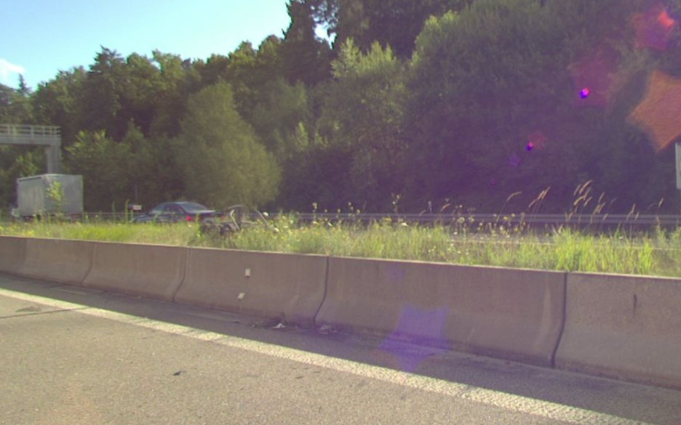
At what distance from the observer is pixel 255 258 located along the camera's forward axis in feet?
33.8

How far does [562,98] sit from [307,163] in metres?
17.4

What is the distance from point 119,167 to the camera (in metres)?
68.7

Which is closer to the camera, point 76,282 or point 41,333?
point 41,333

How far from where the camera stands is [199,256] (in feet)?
38.3

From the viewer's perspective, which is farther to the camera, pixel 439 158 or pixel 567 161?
pixel 439 158

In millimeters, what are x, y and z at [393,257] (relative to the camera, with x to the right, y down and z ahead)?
(660, 532, 8781)

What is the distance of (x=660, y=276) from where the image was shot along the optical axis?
5.64 meters

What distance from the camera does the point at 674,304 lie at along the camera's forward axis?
18.3 feet

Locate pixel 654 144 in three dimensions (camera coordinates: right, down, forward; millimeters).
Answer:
(13739, -2898, 30121)

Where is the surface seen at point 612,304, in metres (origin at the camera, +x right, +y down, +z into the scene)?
(2.33, 0.78, 5.98)

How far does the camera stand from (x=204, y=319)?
399 inches

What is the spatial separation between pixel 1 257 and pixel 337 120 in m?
25.0

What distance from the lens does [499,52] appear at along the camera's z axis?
3198cm

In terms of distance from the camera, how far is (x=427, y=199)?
3811 cm

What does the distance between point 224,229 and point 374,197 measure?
16.3m

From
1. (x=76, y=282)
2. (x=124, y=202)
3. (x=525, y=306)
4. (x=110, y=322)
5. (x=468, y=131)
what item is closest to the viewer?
(x=525, y=306)

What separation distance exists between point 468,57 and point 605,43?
707cm

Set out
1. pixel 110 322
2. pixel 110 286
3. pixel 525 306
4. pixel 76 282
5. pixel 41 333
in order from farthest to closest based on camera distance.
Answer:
pixel 76 282, pixel 110 286, pixel 110 322, pixel 41 333, pixel 525 306

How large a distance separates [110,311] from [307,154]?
32.3 meters

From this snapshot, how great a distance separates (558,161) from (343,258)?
2405 centimetres

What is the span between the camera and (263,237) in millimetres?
10942

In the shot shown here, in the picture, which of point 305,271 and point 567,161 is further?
point 567,161
